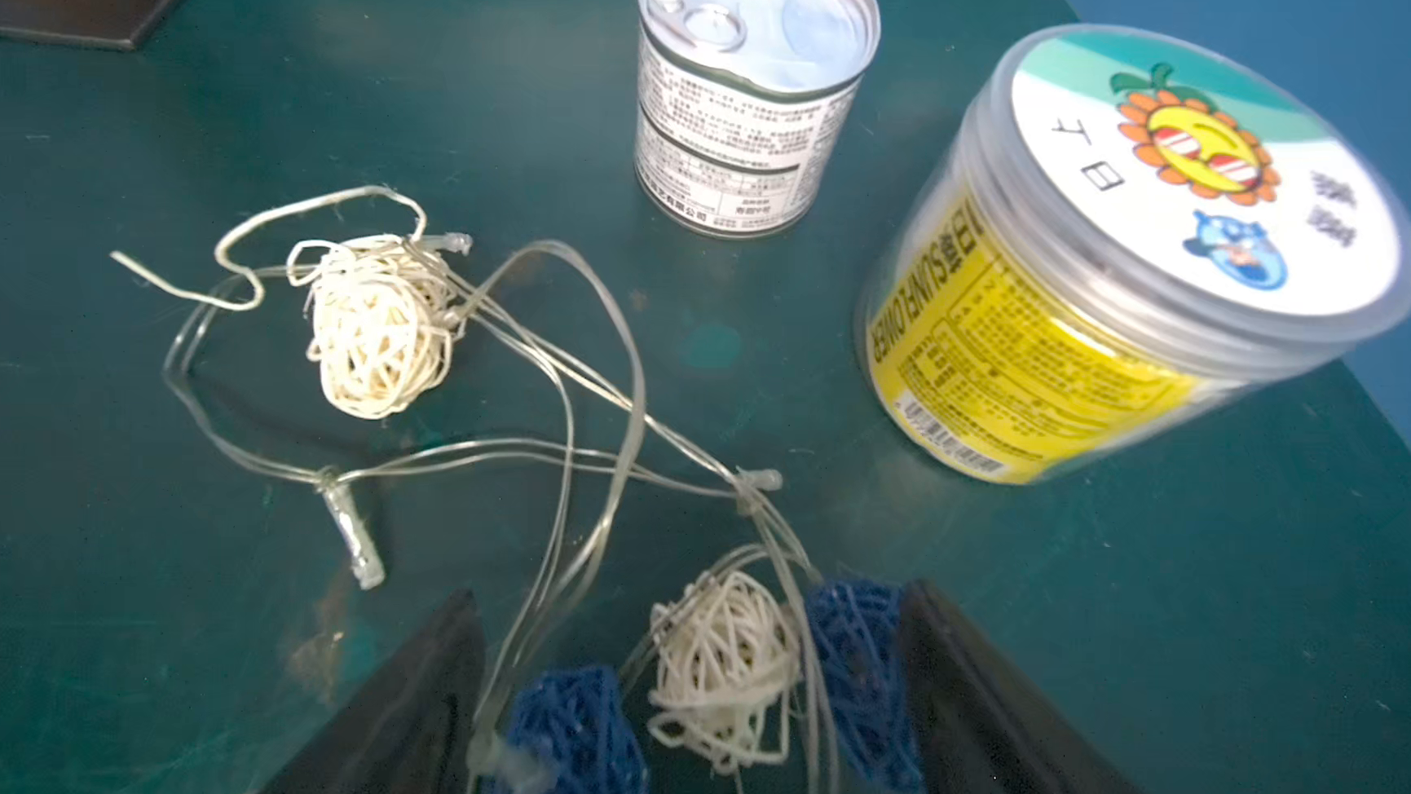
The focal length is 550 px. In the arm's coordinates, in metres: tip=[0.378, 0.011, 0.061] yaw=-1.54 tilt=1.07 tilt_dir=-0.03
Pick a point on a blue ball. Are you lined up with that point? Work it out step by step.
Blue ball: pixel (576, 696)
Going straight down, the gripper lands at: (686, 652)
Gap right in the picture ≈ -0.022 m
Gap up in the picture ≈ -0.007 m
Picture right, in the arm's axes = (cos(yaw), sin(yaw)) = (cos(-1.54), sin(-1.54)) = (0.031, -1.000)
Picture up, in the arm's axes = (-sin(yaw), cos(yaw)) = (1.000, 0.031)
Move = gap right × picture right + gap up × picture up = -0.022 × (0.031, -1.000) + (-0.007) × (1.000, 0.031) = (-0.008, 0.022) m
New position = tip + move = (0.378, 0.011) + (-0.008, 0.022) = (0.370, 0.033) m
Distance to move = √((-0.008)² + 0.022²) = 0.023 m
Lined up (within 0.02 m)? 0.023 ≥ 0.02, so no
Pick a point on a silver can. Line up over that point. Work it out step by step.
Silver can: pixel (756, 16)
Going straight down, the gripper lands at: (686, 652)
Gap right in the picture ≈ 0.018 m
Gap up in the picture ≈ 0.165 m
Picture right, in the arm's axes = (cos(yaw), sin(yaw)) = (cos(-1.54), sin(-1.54)) = (0.031, -1.000)
Picture up, in the arm's axes = (-sin(yaw), cos(yaw)) = (1.000, 0.031)
Move = gap right × picture right + gap up × picture up = 0.018 × (0.031, -1.000) + 0.165 × (1.000, 0.031) = (0.166, -0.013) m
New position = tip + move = (0.378, 0.011) + (0.166, -0.013) = (0.544, -0.002) m
Distance to move = √(0.166² + (-0.013)²) = 0.167 m
Lined up before moving (within 0.02 m)? 0.167 ≥ 0.02, so no
